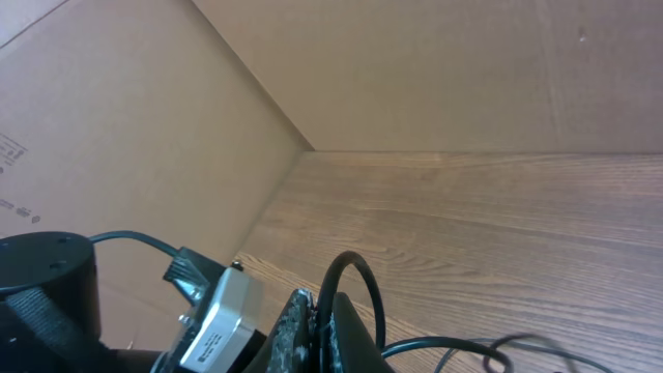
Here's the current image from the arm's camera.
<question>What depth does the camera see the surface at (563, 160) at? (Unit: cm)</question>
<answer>58.4</answer>
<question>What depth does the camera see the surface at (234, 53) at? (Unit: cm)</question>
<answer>92.3</answer>
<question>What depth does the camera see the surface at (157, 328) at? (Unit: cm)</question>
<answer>86.1</answer>
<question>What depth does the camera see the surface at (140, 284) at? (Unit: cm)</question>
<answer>82.7</answer>
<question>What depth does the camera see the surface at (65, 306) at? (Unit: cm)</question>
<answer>16.8</answer>
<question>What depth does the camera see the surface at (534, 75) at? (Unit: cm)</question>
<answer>50.4</answer>
